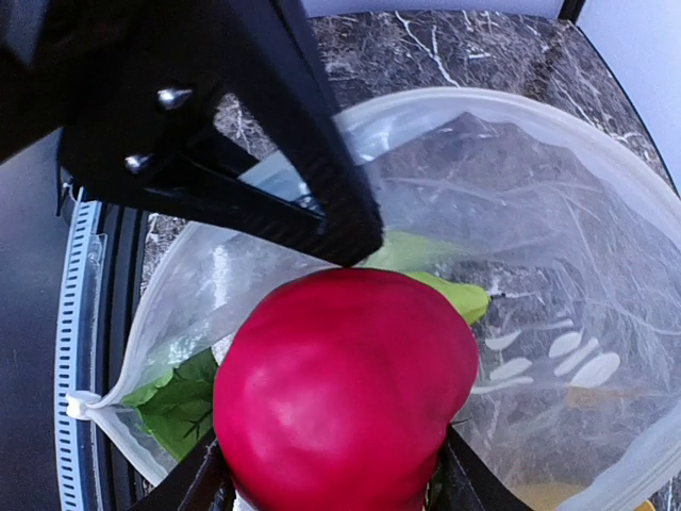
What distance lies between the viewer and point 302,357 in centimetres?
7.1

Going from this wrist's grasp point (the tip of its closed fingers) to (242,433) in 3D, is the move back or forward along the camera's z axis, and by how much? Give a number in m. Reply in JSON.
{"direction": "back", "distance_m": 0.024}

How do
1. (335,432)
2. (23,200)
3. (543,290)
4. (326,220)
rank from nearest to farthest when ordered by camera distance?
(335,432) < (326,220) < (543,290) < (23,200)

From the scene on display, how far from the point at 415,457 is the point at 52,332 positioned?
1.499 ft

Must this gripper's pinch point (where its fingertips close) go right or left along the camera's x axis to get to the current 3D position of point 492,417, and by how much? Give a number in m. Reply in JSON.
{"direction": "right", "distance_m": 0.147}

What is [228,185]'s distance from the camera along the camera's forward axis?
9.1 centimetres

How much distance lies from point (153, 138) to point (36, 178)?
575 millimetres

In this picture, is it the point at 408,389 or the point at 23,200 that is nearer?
the point at 408,389

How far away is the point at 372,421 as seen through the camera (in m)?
0.066

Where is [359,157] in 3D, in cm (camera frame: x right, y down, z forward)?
(0.7, -2.4, 8.5)

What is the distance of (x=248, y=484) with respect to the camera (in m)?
0.070

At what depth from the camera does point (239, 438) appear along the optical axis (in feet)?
0.228

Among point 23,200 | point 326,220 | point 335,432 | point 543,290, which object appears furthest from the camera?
point 23,200

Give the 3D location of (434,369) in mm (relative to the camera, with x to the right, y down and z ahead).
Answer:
(23, 26, 77)

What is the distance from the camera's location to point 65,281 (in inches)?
14.59

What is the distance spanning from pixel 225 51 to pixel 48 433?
47.0 cm

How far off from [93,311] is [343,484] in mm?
401

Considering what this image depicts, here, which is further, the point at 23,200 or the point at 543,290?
the point at 23,200

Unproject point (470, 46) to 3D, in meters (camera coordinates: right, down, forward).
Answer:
(0.210, -0.314, 0.457)

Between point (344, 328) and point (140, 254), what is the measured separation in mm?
372

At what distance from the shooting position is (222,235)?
111 millimetres

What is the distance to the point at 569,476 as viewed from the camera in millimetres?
255

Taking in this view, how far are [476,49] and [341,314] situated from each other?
53.9 cm

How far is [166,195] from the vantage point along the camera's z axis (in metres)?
0.084

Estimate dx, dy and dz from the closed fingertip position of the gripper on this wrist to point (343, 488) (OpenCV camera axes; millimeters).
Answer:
(2, -5, -30)

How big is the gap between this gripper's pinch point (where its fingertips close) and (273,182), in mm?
73
